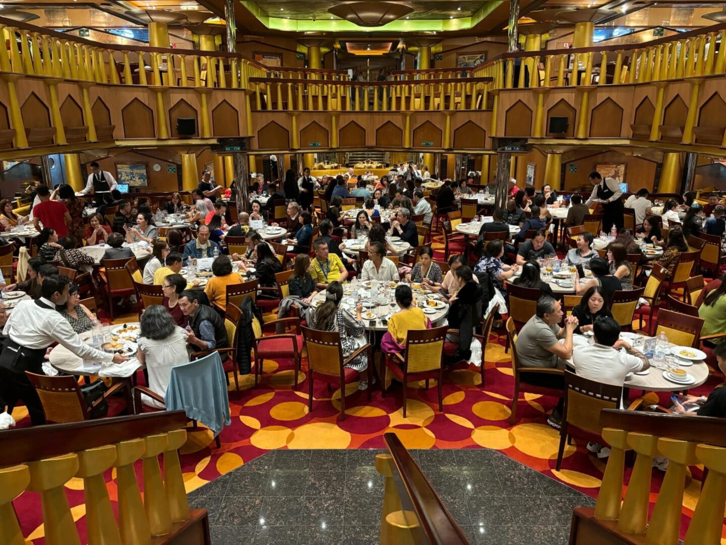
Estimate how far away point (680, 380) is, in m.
4.031
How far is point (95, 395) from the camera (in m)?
4.234
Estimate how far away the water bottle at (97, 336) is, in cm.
474.6
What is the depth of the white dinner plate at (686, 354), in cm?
441.0
